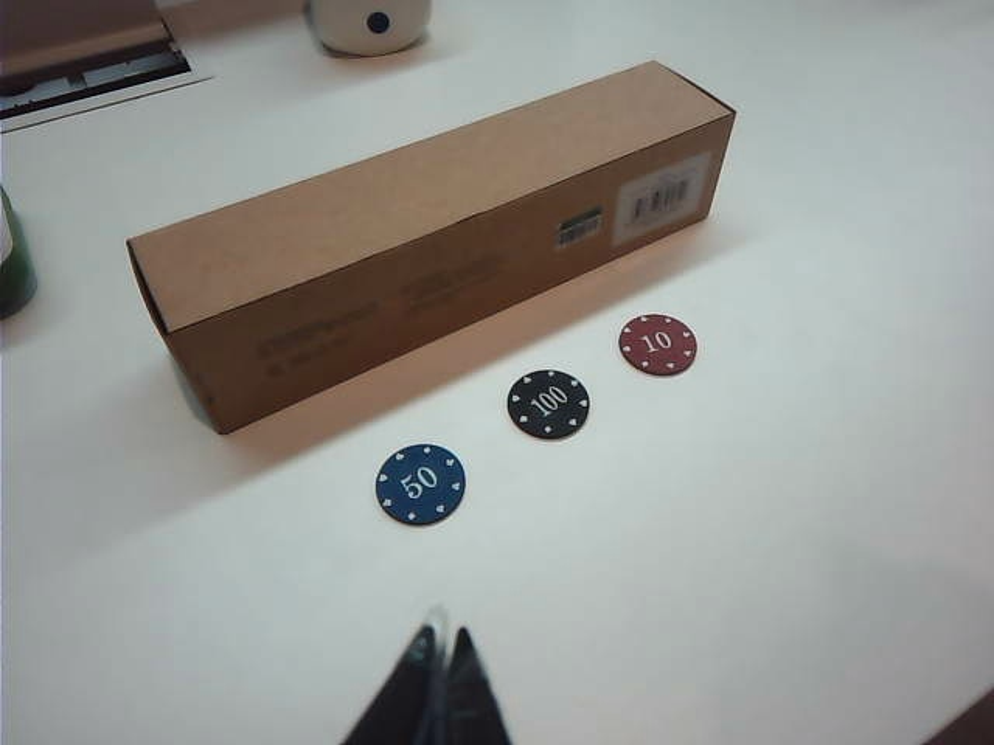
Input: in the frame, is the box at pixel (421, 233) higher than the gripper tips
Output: yes
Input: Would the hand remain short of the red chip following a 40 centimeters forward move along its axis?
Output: no
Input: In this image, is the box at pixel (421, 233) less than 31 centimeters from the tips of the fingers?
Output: yes
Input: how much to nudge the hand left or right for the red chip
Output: 8.0 centimeters to the right
